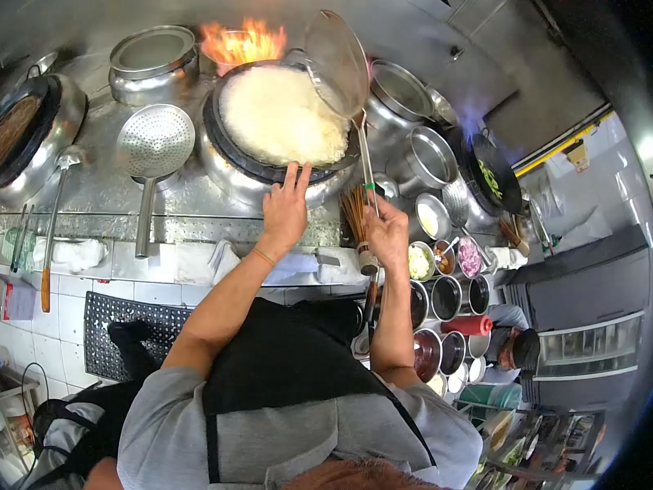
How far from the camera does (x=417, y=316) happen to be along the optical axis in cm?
76.1

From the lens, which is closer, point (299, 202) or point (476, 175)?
point (299, 202)

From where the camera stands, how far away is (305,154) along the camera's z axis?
0.581 metres

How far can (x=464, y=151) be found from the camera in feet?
3.166

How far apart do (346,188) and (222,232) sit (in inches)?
16.30

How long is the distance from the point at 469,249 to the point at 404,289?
0.518 m

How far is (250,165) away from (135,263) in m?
0.388

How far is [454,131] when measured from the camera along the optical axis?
3.572 feet

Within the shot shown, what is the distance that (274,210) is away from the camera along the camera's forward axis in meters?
0.471

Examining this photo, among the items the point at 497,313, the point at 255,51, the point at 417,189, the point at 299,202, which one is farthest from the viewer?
the point at 497,313

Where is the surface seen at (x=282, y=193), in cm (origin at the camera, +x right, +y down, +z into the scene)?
(-8.5, -10.1, 47.6)

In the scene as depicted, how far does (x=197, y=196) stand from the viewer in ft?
2.032

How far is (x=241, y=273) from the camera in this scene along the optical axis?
41.7 centimetres

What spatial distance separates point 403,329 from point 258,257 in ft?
0.959

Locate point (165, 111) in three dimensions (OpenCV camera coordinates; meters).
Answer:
(-0.446, -0.378, 0.530)

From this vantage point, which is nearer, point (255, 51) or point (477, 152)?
point (255, 51)

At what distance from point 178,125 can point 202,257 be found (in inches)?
15.30

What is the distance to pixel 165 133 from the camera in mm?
562

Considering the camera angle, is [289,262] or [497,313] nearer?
[289,262]

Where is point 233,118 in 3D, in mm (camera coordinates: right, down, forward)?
(-225, -317, 538)

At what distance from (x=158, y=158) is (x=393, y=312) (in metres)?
0.711

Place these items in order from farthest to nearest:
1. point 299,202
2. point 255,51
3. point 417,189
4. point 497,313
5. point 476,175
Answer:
1. point 497,313
2. point 476,175
3. point 417,189
4. point 255,51
5. point 299,202

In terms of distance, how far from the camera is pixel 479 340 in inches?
29.17
